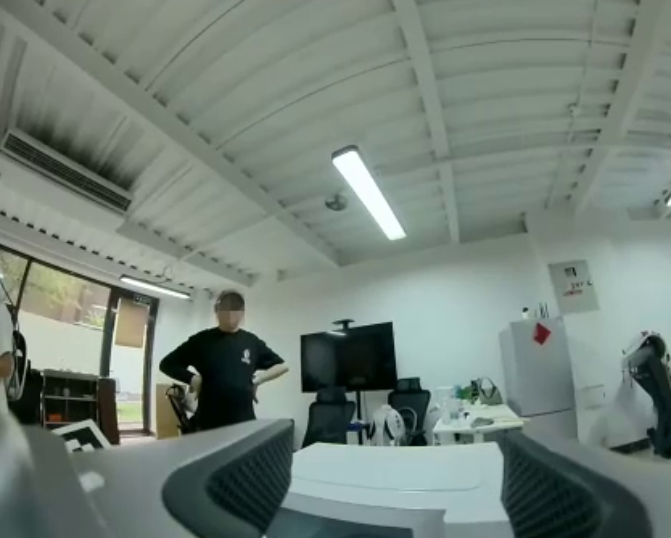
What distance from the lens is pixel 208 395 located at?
1.417 m

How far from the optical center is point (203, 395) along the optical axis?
1421 millimetres

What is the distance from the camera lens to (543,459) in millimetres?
40

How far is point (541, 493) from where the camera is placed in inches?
1.38

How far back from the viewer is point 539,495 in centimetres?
3.5
